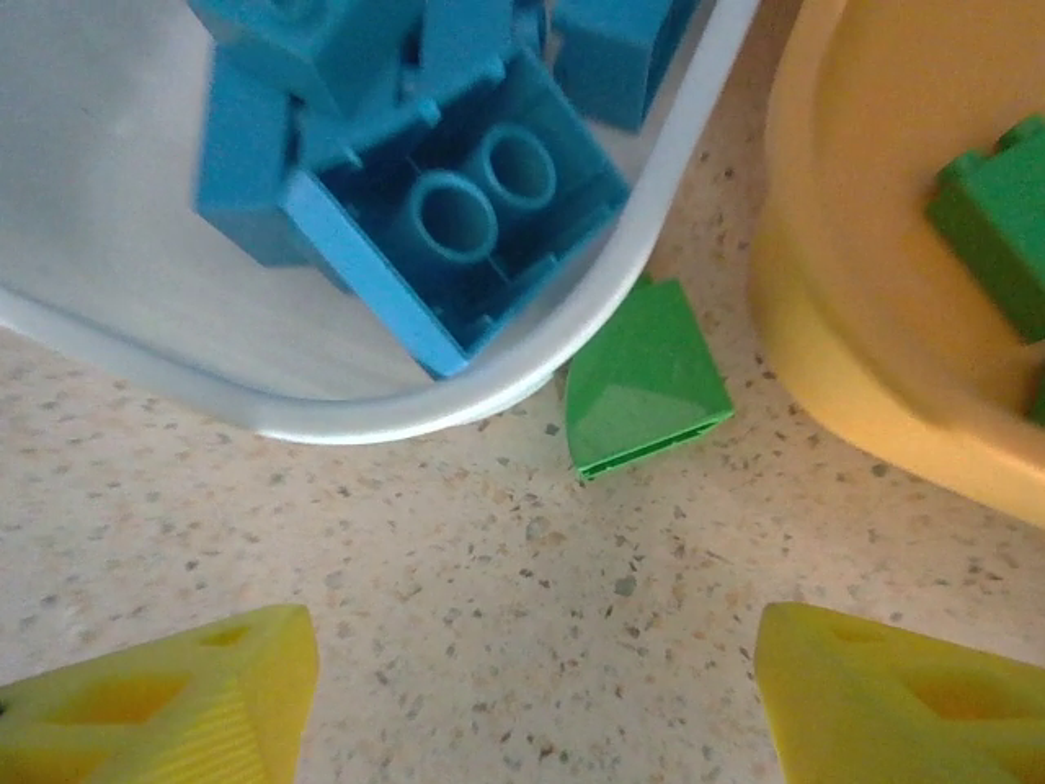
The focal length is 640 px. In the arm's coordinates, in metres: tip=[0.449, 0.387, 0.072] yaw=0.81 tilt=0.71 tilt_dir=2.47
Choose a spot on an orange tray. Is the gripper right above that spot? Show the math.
Orange tray: pixel (849, 278)
Spot straight below the gripper: (552, 608)
Error right in the image ≈ 0.043 m
Error up in the image ≈ 0.046 m
Image right, in the arm's axes = (cos(yaw), sin(yaw)) = (cos(0.81), sin(0.81)) = (0.689, 0.724)
Image up, in the arm's axes = (-sin(yaw), cos(yaw)) = (-0.724, 0.689)
Move = error right × image right + error up × image up = 0.043 × (0.689, 0.724) + 0.046 × (-0.724, 0.689) = (-0.004, 0.063) m
Target = tip + move = (0.449, 0.387) + (-0.004, 0.063) = (0.445, 0.450) m
Length of the move = √((-0.004)² + 0.063²) = 0.063 m
Lined up (within 0.02 m)? 0.063 ≥ 0.02, so no
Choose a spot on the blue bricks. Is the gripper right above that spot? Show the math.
Blue bricks: pixel (443, 214)
Spot straight below the gripper: (552, 608)
Error right in the image ≈ -0.013 m
Error up in the image ≈ 0.063 m
Image right, in the arm's axes = (cos(yaw), sin(yaw)) = (cos(0.81), sin(0.81)) = (0.689, 0.724)
Image up, in the arm's axes = (-sin(yaw), cos(yaw)) = (-0.724, 0.689)
Move = error right × image right + error up × image up = -0.013 × (0.689, 0.724) + 0.063 × (-0.724, 0.689) = (-0.055, 0.034) m
Target = tip + move = (0.449, 0.387) + (-0.055, 0.034) = (0.394, 0.421) m
Length of the move = √((-0.055)² + 0.034²) = 0.065 m
Lined up (within 0.02 m)? 0.065 ≥ 0.02, so no
